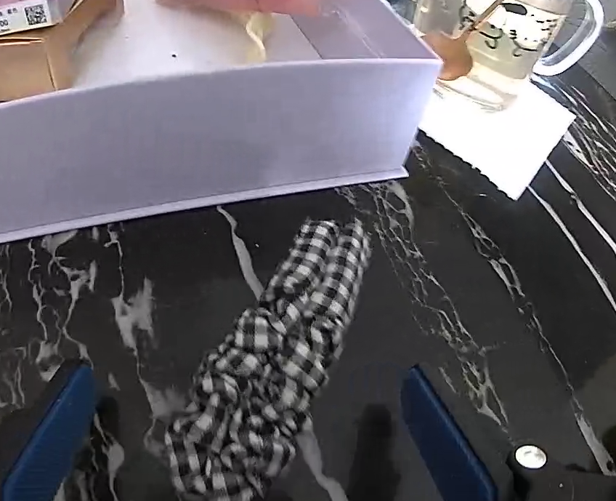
which of the surface at 537,106 and the surface at 202,254 does the camera see from farther away
Answer in a sentence.
Answer:
The surface at 537,106 is farther.
I need to know which is nearer the camera, the surface at 318,218 or the surface at 542,194. Answer in a sentence.
Answer:
The surface at 318,218 is closer.
Range to the surface at 383,345 in mm? Tell me briefly.
Answer:
About 144 millimeters from the camera.
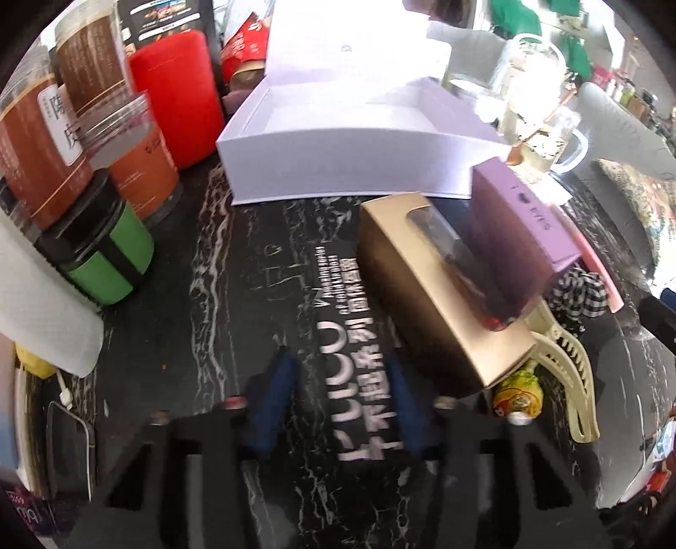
which of the surface at 202,441 and the surface at 553,305 does the camera see from farther away
Answer in a sentence.
Answer:
The surface at 553,305 is farther.
I need to know which is nearer the camera, the surface at 198,248 or the surface at 377,279. Answer in a sentence.
Answer:
The surface at 377,279 is closer.
Range to the surface at 434,249 in mm? Tell me briefly.
Answer:
About 107 millimeters from the camera.
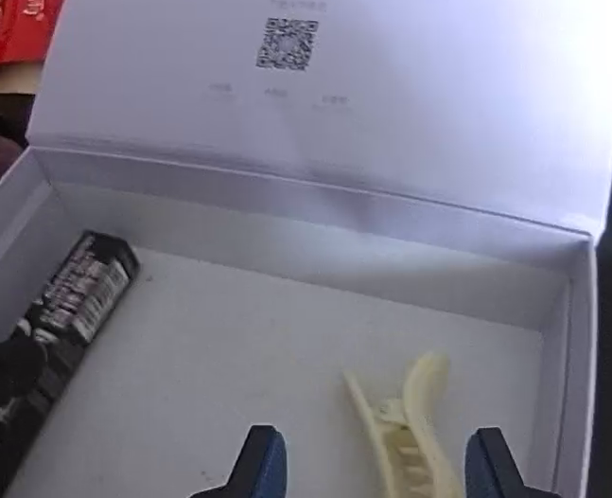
which of the surface at 58,64 and the surface at 300,71 does the camera see from farther away
Answer in a sentence.
Answer:
The surface at 58,64 is farther.
I need to know which is nearer the camera, the surface at 496,321 or the surface at 280,474. Answer in a sentence.
Answer:
The surface at 280,474 is closer.
Range to the surface at 53,68 in mm? Tell me briefly.
Answer:
About 224 millimeters from the camera.
